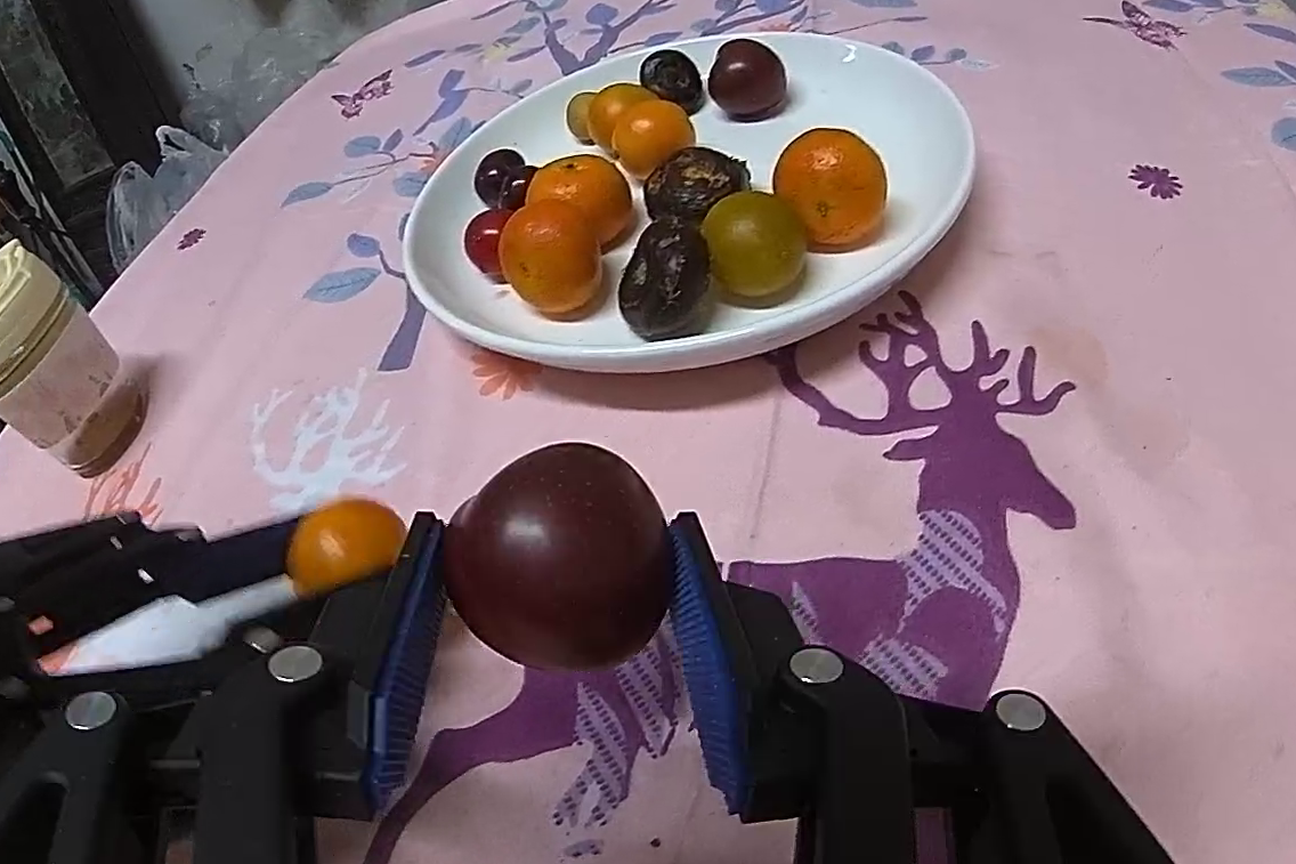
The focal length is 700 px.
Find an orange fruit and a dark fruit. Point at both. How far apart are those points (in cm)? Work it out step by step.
Orange fruit: pixel (835, 183), depth: about 22.5 cm
Dark fruit: pixel (556, 554), depth: about 10.5 cm
Difference across the image: about 13.2 cm
Depth difference = 22.5 - 10.5 = 12.0 cm
Distance = sqrt(difference across the image^2 + depth difference^2) = sqrt(13.2^2 + 12.0^2) = 17.8 cm
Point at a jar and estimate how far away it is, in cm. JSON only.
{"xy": [24, 342], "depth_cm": 27.5}
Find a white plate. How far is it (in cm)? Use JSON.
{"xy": [841, 85], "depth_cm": 31.6}
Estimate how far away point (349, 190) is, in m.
0.441
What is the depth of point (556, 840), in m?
0.147
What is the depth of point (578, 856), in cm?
14.2
